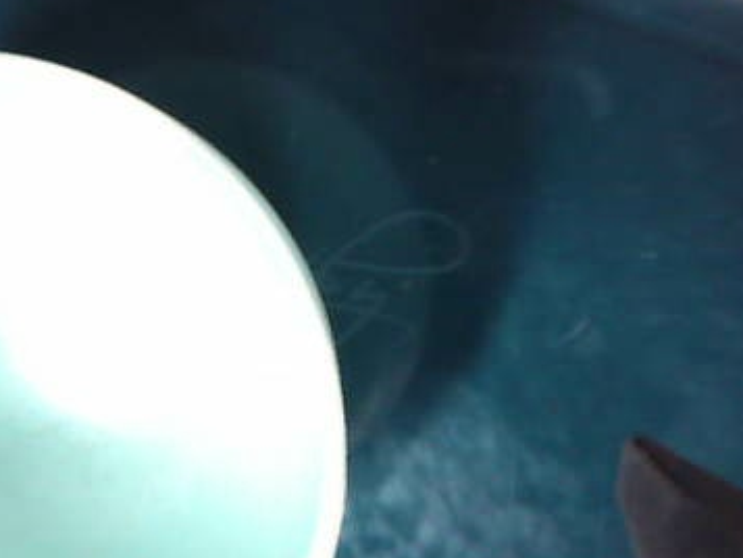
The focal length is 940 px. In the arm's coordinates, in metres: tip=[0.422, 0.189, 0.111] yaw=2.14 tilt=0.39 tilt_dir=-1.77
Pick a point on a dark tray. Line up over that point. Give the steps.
Dark tray: pixel (633, 290)
Where the gripper would land: (311, 434)
Offset right in the image: about 0.049 m
Offset up in the image: about 0.016 m
Image right, in the arm's axes = (cos(yaw), sin(yaw)) = (cos(2.14), sin(2.14)) = (-0.539, 0.842)
Image up, in the arm's axes = (-sin(yaw), cos(yaw)) = (-0.842, -0.539)
Move = offset right * image right + offset up * image up = 0.049 * (-0.539, 0.842) + 0.016 * (-0.842, -0.539) = (-0.040, 0.033) m
Target = tip + move = (0.422, 0.189) + (-0.040, 0.033) = (0.382, 0.222) m
Distance to move = sqrt((-0.040)^2 + 0.033^2) = 0.052 m
Lined up already (within 0.02 m)? 0.052 >= 0.02, so no
